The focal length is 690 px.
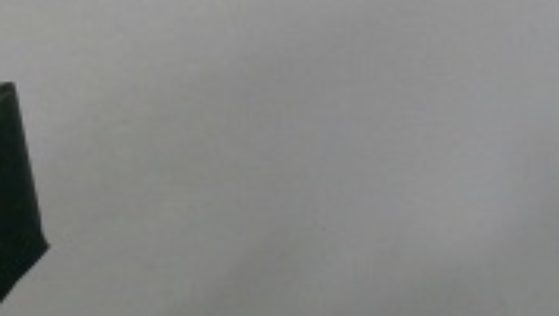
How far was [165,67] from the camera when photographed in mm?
160

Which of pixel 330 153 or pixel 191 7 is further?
pixel 191 7

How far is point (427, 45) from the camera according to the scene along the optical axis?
0.515 feet

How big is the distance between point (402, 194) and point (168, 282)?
49 mm

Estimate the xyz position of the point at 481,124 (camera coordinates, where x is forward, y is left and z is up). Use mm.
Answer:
(145, -43, 7)

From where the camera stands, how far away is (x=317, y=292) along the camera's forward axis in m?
0.13

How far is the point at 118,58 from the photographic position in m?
0.16

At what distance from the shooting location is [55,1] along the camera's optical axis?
17.3 cm

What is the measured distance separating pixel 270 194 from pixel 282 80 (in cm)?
2.9

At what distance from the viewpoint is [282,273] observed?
133 millimetres

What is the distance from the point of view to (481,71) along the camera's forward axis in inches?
5.98

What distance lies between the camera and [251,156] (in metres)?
0.15

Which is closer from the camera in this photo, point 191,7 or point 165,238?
point 165,238

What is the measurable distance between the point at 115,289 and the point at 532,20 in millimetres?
110

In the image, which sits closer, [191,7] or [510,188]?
[510,188]

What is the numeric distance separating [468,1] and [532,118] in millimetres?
35

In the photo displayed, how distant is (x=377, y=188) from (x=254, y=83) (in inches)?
1.49

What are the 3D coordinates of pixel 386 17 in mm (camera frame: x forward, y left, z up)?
(162, -26, 34)

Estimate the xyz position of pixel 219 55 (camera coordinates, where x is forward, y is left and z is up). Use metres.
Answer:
(0.160, 0.014, 0.024)

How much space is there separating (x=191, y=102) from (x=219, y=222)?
0.100 feet

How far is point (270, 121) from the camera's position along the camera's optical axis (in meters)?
0.15
